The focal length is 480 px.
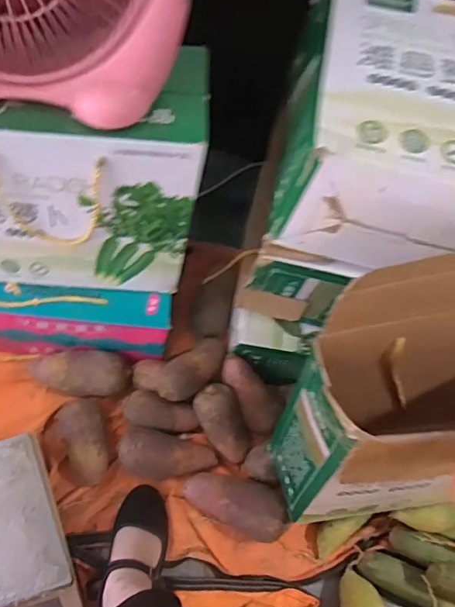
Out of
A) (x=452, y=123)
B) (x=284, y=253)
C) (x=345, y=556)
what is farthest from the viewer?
(x=345, y=556)

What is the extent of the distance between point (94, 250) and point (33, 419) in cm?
30.8

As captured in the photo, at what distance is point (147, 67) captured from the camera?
21.36 inches

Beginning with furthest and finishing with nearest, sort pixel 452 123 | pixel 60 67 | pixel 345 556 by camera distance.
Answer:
pixel 345 556 → pixel 452 123 → pixel 60 67

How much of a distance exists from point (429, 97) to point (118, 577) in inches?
26.07

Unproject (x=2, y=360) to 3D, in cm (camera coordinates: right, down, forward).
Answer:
(-40.2, 9.7, 81.5)

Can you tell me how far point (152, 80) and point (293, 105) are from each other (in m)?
0.217

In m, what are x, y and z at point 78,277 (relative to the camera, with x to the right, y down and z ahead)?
(-0.229, -0.036, 0.746)

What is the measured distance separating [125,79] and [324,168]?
21.8cm

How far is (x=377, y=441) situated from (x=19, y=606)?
1.648ft

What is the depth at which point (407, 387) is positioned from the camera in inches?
29.54

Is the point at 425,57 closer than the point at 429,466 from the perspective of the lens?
No

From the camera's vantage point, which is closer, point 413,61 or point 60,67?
point 60,67

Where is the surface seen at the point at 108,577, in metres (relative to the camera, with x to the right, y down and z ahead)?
(-0.164, 0.383, 0.594)

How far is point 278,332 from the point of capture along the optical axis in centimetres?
80.3

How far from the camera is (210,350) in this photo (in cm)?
81.4

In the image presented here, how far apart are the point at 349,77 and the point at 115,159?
0.259 m

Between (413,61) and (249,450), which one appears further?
(249,450)

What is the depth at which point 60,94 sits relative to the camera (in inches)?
21.00

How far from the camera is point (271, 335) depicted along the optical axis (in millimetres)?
796

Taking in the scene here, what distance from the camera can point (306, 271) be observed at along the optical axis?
2.312 feet

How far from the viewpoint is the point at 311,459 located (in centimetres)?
60.1

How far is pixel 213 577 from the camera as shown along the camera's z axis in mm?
700
